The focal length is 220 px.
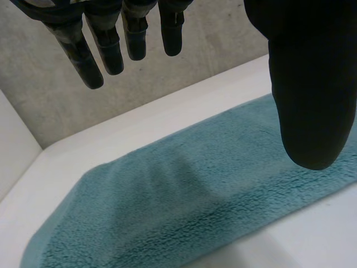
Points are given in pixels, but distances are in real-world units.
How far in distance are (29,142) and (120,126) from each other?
250 millimetres

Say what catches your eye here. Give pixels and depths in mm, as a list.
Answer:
- towel [167,206]: 233 mm

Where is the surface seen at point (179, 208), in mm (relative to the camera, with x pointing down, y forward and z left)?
(75, 225, -1)

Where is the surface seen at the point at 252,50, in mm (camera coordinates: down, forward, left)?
(-275, 703, -237)

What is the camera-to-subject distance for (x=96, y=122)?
0.66 metres

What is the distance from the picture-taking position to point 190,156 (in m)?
0.31

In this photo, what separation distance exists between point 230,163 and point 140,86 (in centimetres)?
46.3

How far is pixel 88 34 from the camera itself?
574 mm

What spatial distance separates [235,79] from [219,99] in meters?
0.13

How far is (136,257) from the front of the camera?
0.626 ft

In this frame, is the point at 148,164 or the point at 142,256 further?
the point at 148,164

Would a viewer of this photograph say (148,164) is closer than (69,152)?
Yes

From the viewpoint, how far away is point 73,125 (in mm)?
646

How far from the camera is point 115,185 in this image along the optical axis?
308mm

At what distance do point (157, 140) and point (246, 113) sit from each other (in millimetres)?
165

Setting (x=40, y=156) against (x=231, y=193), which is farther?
(x=40, y=156)

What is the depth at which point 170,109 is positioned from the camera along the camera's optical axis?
1.793 feet

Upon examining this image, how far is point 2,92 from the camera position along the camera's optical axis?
0.56 metres
